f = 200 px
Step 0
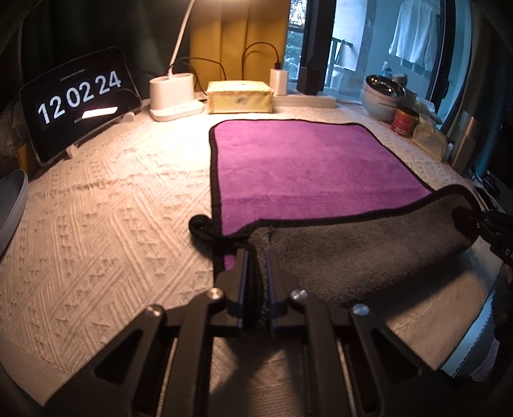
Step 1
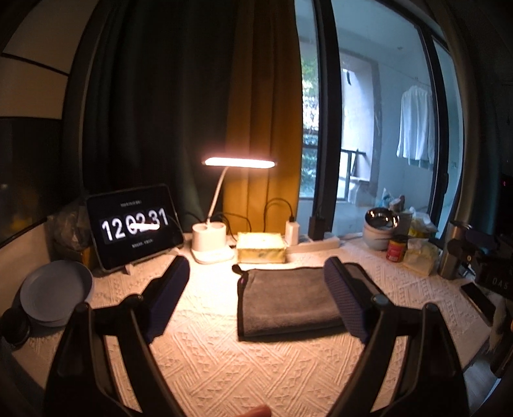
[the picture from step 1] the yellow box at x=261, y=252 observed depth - 482mm
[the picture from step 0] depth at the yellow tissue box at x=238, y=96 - 319mm
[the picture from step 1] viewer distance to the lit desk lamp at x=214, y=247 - 517mm
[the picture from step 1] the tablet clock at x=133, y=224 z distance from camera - 425mm
